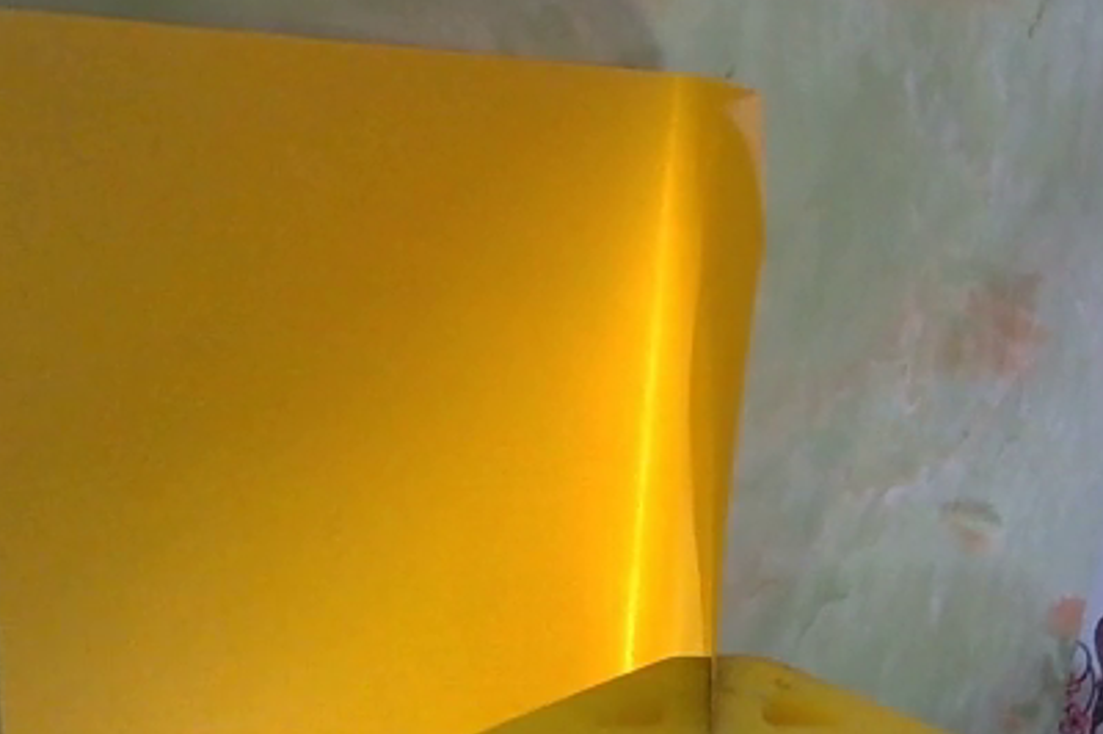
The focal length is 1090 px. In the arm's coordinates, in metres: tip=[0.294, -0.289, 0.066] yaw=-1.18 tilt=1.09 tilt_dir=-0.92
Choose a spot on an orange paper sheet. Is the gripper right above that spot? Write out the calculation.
Orange paper sheet: at (365, 335)
Where the gripper would land: (314, 514)
Gap right in the picture ≈ 0.009 m
Gap up in the picture ≈ 0.018 m
Picture right, in the arm's axes = (cos(yaw), sin(yaw)) = (cos(-1.18), sin(-1.18)) = (0.381, -0.925)
Picture up, in the arm's axes = (-sin(yaw), cos(yaw)) = (0.925, 0.381)
Move = gap right × picture right + gap up × picture up = 0.009 × (0.381, -0.925) + 0.018 × (0.925, 0.381) = (0.020, -0.001) m
Goal = tip + move = (0.294, -0.289) + (0.020, -0.001) = (0.314, -0.290) m
Distance to move = √(0.020² + (-0.001)²) = 0.02002 m
Lined up (within 0.02 m)? 0.02002 ≥ 0.02, so no
